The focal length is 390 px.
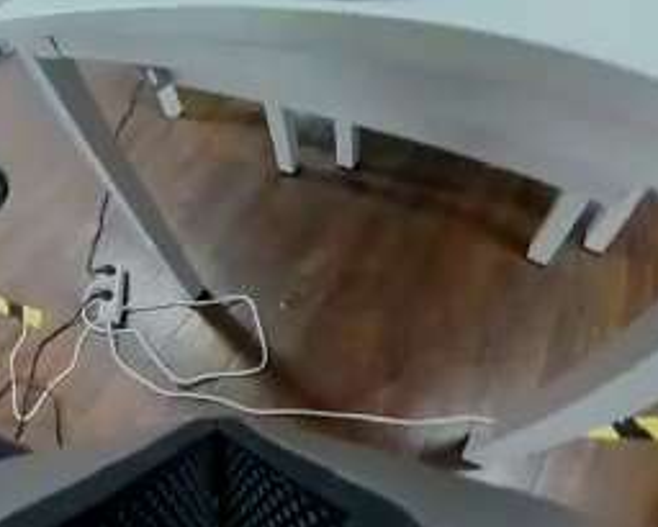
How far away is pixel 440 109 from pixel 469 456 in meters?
0.701

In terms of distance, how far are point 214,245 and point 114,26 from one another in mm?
835

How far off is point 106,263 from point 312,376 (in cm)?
69.5

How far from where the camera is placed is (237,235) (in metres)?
1.055

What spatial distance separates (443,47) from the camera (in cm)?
15.7

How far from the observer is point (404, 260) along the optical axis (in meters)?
0.978

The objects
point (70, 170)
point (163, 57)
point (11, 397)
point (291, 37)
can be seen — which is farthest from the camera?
point (70, 170)

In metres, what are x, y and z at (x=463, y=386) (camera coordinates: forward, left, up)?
(0.807, -0.284, -0.253)

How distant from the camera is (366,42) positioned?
6.64 inches

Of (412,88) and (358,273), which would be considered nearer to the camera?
(412,88)

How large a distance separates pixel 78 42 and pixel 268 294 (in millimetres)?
720

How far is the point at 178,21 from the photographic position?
0.201 m

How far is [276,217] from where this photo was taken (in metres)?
1.081

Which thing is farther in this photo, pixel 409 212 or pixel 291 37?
pixel 409 212

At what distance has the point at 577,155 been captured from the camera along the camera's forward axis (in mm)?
188

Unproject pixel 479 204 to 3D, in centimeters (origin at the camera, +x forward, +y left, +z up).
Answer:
(106.2, -41.1, 15.4)

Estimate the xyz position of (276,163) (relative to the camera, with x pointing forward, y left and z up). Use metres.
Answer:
(1.202, 0.160, 0.319)

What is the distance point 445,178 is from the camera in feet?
3.665

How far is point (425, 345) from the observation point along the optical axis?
859 mm

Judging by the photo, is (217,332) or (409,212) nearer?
(217,332)

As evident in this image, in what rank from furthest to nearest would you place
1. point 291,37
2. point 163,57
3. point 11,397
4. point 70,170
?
point 70,170
point 11,397
point 163,57
point 291,37

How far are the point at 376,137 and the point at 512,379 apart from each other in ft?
2.627

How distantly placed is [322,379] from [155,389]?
1.263ft
